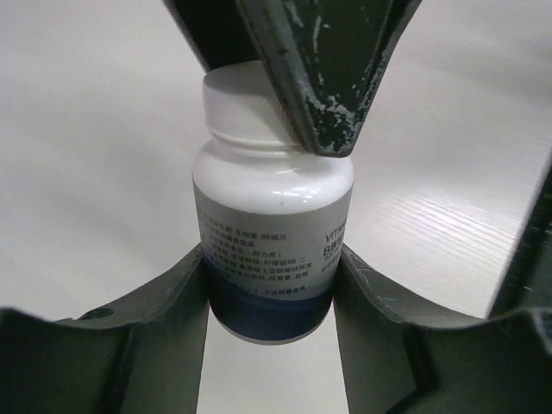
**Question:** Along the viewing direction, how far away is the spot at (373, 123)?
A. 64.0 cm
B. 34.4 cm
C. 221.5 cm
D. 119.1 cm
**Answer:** B.

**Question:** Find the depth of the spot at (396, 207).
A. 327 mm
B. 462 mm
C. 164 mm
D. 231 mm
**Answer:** A.

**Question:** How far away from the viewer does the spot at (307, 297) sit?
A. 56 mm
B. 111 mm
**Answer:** B.

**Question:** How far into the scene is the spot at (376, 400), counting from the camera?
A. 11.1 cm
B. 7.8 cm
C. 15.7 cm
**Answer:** B.

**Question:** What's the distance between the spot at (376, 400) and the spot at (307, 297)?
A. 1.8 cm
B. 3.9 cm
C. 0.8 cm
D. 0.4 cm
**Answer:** B.

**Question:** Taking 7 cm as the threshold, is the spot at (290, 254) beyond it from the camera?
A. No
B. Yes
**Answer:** B.

